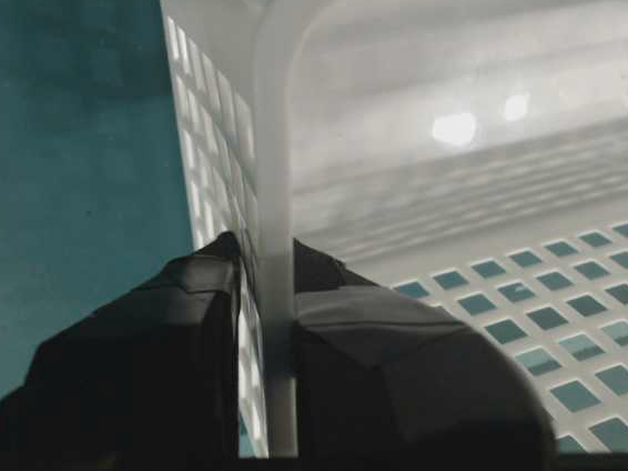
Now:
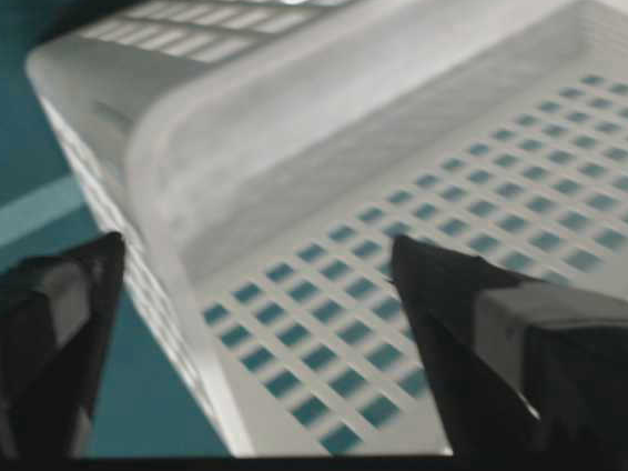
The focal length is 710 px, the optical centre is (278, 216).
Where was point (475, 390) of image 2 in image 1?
on the gripper
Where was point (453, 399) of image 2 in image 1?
on the gripper
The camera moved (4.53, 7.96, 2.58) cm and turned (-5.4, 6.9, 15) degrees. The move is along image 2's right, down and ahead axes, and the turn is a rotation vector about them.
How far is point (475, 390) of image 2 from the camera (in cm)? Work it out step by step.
In image 1: it moves with the camera, so can't triangulate
Estimated depth ≈ 13.2 cm
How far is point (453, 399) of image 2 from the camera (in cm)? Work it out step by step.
In image 1: it moves with the camera, so can't triangulate
Estimated depth ≈ 13.7 cm
